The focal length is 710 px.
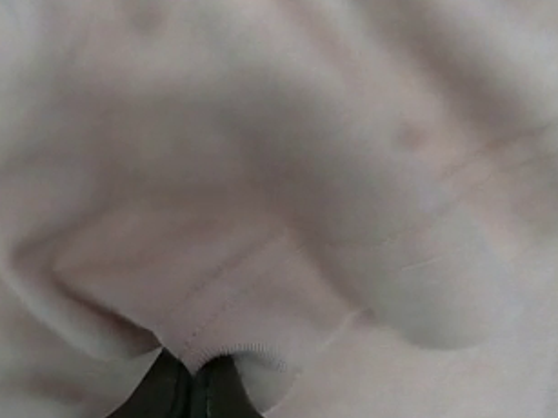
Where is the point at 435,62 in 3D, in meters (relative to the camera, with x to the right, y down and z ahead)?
(0.032, -0.030, 0.153)

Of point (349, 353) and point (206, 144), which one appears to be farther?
point (349, 353)

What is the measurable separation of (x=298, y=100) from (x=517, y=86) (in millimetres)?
47

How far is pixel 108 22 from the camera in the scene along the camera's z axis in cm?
13.5

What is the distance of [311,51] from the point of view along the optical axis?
0.14 metres

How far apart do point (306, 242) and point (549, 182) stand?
0.184 ft

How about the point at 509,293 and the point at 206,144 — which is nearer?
the point at 206,144

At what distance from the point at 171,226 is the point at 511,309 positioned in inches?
3.24

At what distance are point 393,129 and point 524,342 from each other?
0.07 m

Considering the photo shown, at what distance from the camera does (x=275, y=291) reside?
0.15 meters

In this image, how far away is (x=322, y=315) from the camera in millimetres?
158

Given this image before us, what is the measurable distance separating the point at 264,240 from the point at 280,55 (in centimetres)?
3.8

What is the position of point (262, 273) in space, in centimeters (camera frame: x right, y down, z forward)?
(-0.4, 1.4, 15.1)

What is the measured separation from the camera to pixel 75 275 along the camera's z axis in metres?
0.14

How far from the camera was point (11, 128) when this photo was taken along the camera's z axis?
0.436ft

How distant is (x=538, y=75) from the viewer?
0.503ft

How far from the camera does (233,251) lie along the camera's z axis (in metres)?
0.15

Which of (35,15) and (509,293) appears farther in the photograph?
(509,293)

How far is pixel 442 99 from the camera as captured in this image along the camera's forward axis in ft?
0.51

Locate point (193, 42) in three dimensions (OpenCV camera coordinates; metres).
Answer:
(-0.016, -0.031, 0.137)

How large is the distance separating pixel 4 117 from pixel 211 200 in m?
0.04
